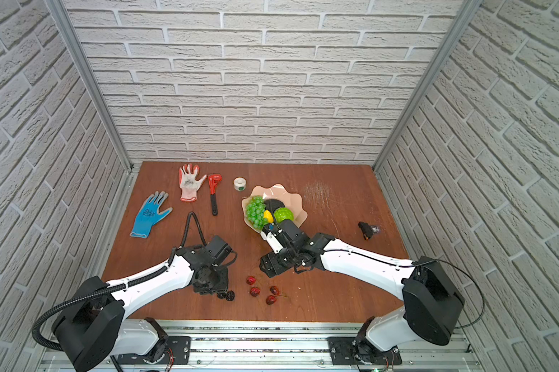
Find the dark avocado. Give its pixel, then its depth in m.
(272, 204), 1.031 m
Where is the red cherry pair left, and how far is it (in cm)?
(251, 280), 87.3 cm
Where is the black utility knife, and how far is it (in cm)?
(367, 230), 101.5 cm
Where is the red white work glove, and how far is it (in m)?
(190, 182), 1.161 m
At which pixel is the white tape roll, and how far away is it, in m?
(240, 183), 1.149 m
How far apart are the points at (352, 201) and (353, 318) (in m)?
0.486
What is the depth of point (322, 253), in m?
0.594
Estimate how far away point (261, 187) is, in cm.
108.4
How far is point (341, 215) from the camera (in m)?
1.080
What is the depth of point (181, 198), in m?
1.103
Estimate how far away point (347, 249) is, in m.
0.572
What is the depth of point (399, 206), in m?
1.117
